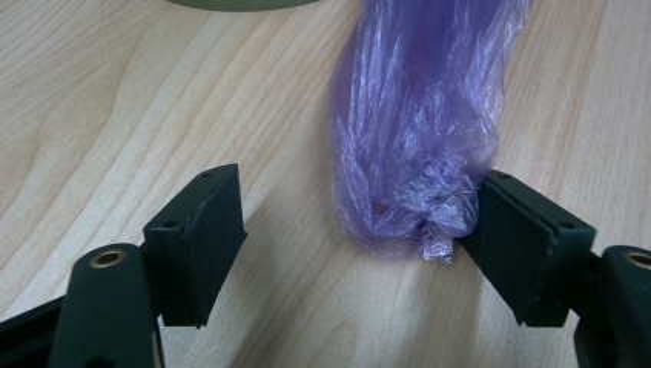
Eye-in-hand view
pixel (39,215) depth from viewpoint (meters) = 0.11
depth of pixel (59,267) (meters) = 0.10
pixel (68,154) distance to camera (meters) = 0.12
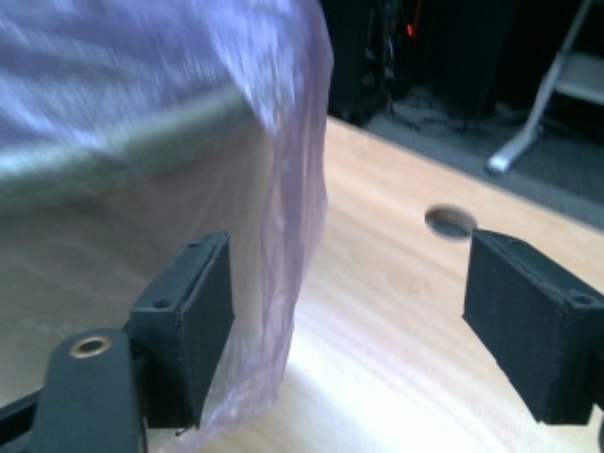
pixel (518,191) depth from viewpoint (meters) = 1.50
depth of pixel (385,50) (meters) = 1.83
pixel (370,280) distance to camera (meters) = 0.33
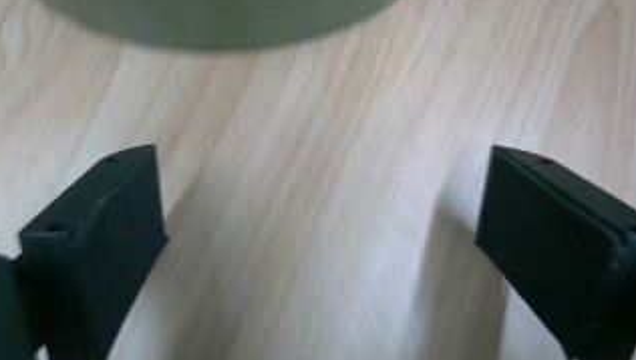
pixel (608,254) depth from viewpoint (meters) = 0.06
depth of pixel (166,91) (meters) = 0.11
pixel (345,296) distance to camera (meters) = 0.10
